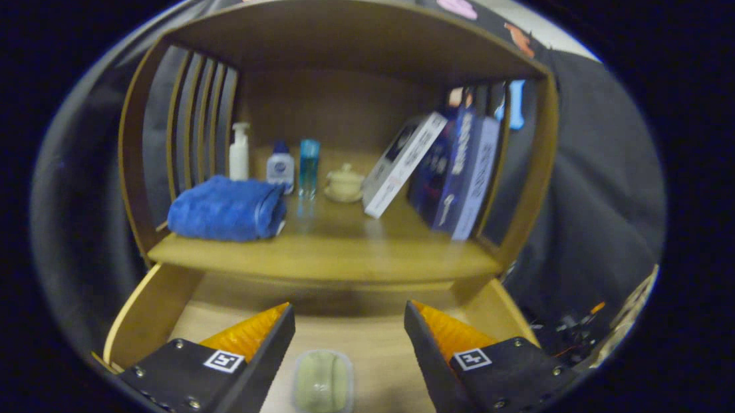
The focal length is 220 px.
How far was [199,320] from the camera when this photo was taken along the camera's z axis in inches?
8.39

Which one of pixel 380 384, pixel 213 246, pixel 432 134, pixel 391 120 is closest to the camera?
pixel 380 384

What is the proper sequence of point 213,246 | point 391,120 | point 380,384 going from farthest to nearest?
1. point 391,120
2. point 213,246
3. point 380,384

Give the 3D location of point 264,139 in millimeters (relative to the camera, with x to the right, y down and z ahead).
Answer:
(-248, -195, 470)

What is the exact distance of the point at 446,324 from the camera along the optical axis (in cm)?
10.4

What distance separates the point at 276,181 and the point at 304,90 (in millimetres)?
265

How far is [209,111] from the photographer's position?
30.4 cm

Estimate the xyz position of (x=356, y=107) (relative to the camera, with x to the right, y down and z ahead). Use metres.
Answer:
(-0.022, -0.280, 0.484)

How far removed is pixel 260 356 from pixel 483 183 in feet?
1.289

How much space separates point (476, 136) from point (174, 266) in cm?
54.6

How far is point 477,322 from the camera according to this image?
280 mm

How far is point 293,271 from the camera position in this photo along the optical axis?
22.8cm

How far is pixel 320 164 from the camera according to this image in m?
0.523

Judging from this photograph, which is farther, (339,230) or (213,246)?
(339,230)

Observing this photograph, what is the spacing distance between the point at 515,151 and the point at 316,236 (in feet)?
2.553

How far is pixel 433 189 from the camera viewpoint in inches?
16.25

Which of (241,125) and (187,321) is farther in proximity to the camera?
(241,125)

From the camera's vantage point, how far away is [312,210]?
40.9 cm

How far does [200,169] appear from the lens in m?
0.312

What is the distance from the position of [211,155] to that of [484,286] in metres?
0.582

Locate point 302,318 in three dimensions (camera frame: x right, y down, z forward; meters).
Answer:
(-0.097, 0.194, 0.280)

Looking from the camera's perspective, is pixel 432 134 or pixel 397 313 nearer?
pixel 397 313

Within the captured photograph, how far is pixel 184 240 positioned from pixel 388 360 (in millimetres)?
355
